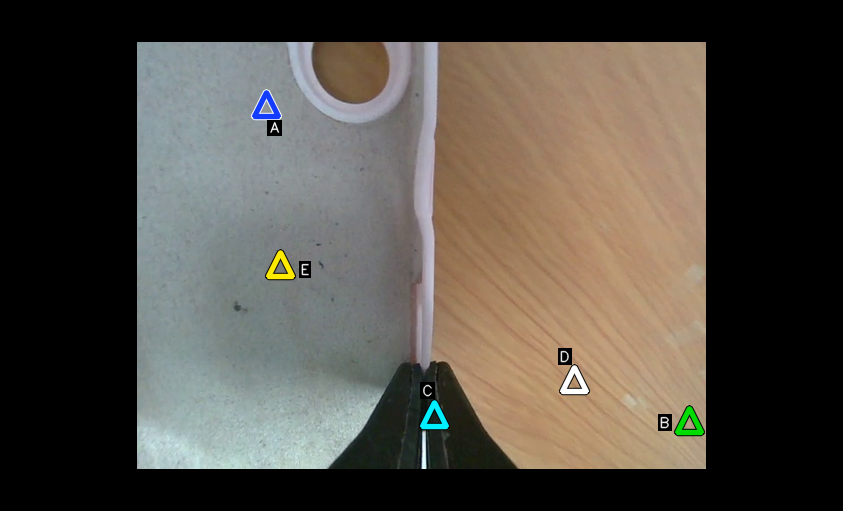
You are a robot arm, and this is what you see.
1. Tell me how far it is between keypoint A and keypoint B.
roughly 24.1cm
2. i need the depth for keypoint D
roughly 14.0cm
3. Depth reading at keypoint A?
roughly 7.2cm
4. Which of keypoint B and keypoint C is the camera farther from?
keypoint B
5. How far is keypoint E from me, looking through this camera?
roughly 8.3cm
